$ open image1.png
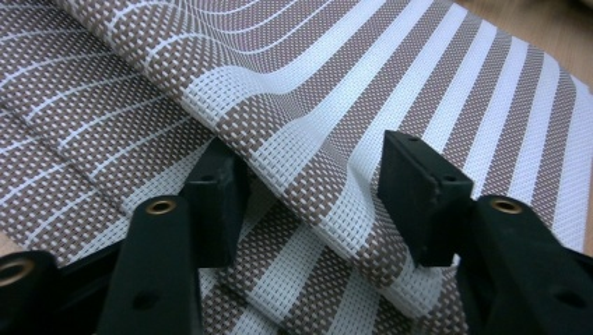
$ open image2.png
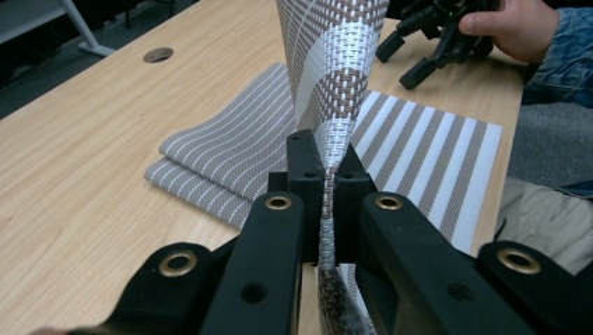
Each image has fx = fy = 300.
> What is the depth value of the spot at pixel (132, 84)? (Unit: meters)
0.442 m
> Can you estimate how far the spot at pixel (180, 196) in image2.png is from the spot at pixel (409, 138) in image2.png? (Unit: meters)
0.246 m
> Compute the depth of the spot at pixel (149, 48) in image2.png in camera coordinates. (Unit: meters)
0.514 m
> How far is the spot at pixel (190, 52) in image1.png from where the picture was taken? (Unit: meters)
0.084 m
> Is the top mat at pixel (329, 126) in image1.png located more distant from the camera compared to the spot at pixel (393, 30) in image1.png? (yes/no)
no
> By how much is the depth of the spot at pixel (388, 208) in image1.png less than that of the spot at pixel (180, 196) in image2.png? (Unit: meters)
0.190 m
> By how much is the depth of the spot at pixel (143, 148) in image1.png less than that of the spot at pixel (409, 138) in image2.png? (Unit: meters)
0.237 m
